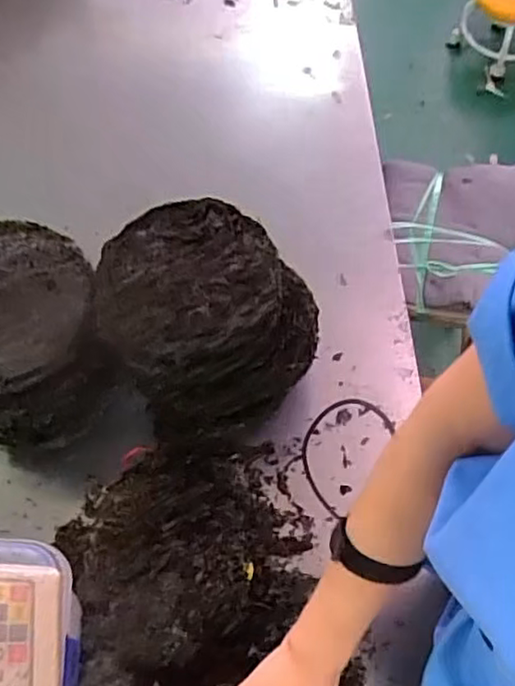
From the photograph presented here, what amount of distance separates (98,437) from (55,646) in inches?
14.10

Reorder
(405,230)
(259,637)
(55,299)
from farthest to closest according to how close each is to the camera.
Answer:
(405,230) > (55,299) > (259,637)

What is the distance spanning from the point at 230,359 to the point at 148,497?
0.701ft

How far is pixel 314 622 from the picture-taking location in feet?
1.65

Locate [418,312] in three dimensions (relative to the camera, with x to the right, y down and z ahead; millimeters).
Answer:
(311, -53, 1257)

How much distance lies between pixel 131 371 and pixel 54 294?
129 millimetres

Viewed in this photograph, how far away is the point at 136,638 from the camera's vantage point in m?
0.68

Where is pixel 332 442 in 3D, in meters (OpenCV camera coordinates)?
(0.102, 0.138, 0.864)

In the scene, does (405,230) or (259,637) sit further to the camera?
(405,230)

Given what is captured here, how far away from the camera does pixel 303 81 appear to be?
4.327ft

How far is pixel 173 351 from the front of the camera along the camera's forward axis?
2.347 feet

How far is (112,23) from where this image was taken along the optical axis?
4.668 feet

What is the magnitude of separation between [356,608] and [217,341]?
13.11 inches

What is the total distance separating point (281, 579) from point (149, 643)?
0.551 feet

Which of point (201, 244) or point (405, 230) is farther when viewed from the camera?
point (405, 230)

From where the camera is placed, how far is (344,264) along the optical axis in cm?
100.8

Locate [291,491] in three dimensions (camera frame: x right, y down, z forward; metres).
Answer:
(0.044, 0.194, 0.816)

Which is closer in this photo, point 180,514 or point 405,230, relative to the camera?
point 180,514

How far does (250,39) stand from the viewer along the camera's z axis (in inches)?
53.29

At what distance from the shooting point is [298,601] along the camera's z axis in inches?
28.17

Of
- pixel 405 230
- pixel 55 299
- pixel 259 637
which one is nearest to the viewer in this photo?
pixel 259 637

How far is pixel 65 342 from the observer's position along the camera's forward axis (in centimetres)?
74.7

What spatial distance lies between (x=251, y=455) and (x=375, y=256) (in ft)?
1.27
